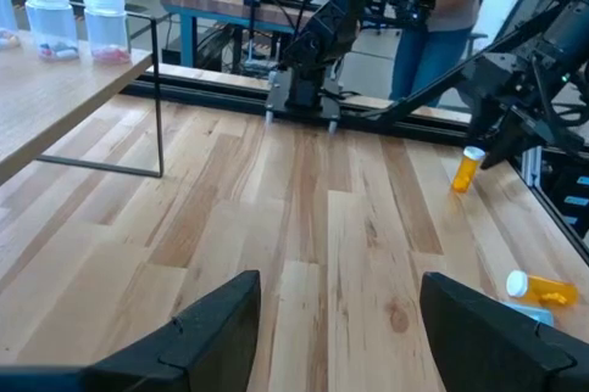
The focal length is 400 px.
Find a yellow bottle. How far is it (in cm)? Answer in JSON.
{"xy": [533, 287], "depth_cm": 39.1}
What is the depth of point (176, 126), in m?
0.587
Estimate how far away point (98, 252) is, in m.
0.362
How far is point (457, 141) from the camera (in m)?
0.682
